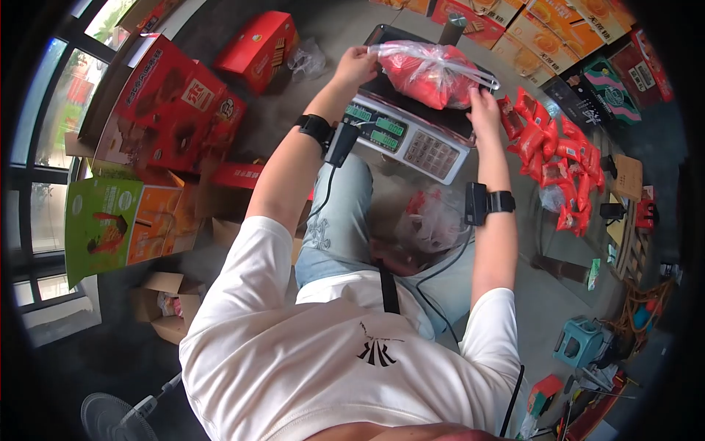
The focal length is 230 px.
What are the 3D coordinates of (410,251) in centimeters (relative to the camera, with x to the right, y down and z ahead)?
(25.9, 15.8, 95.6)

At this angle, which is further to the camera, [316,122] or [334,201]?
[334,201]

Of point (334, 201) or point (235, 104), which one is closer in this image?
point (334, 201)

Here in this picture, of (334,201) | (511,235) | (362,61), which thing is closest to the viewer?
(511,235)

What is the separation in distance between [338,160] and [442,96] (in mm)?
247

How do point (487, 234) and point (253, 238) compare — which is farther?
point (487, 234)

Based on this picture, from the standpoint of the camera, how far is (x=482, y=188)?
1.048 feet

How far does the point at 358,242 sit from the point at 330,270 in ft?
0.332

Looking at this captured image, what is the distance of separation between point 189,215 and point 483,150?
1165 millimetres

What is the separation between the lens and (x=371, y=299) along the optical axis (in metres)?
0.441

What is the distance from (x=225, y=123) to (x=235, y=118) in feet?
0.312

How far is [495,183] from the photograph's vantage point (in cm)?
32.1

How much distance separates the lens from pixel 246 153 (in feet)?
3.764

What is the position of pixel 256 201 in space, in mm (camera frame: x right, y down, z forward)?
(-136, -20, 307)

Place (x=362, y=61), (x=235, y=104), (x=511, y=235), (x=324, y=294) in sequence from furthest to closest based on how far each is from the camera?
(x=235, y=104)
(x=324, y=294)
(x=362, y=61)
(x=511, y=235)

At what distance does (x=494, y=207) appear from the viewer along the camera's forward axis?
31.7 cm

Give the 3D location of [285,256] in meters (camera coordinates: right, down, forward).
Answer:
(-0.087, 0.056, 0.288)

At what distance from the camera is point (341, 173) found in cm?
53.2

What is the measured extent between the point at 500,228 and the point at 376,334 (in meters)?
0.258

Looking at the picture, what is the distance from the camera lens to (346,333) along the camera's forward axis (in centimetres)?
26.0

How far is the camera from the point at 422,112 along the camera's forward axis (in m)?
0.451

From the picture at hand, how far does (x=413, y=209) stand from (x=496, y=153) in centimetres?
62.0

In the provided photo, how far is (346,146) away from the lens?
0.336 m
